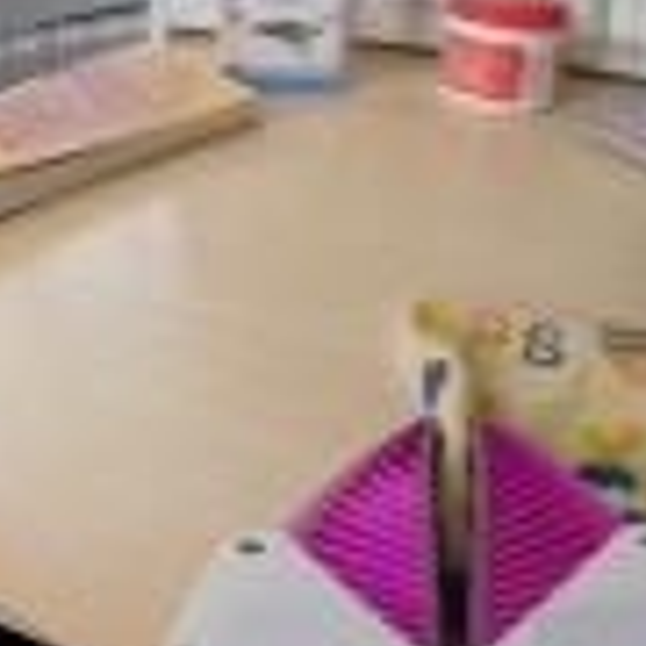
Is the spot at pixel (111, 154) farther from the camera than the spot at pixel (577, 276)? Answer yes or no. Yes.
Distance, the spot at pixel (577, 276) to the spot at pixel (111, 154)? Approximately 27.1 cm.
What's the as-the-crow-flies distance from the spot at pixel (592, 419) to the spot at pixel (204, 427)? Approximately 13.1 cm.
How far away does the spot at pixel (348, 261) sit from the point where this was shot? Approximately 29.3 cm.
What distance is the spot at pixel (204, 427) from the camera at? Approximately 21.5 cm.
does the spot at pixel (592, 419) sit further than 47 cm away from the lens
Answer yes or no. No.
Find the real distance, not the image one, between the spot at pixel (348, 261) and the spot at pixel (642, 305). Approximately 13.8 cm.
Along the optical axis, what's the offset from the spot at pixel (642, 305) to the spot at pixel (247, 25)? Approximately 19.3 cm.
